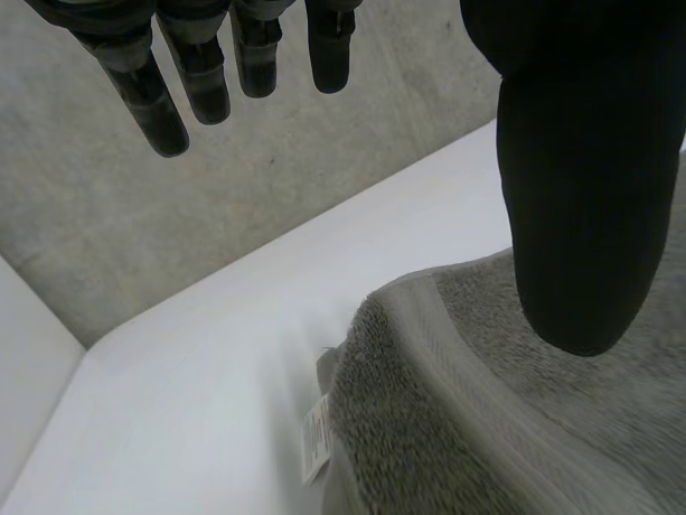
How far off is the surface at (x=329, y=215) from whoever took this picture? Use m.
0.630 meters

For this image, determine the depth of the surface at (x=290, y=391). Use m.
0.331 meters

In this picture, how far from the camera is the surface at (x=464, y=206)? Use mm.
479 millimeters

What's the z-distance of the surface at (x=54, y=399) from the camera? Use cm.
49.2 centimeters

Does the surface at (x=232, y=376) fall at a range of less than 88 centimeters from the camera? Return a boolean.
true

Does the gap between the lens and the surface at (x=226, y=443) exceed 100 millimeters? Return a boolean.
true

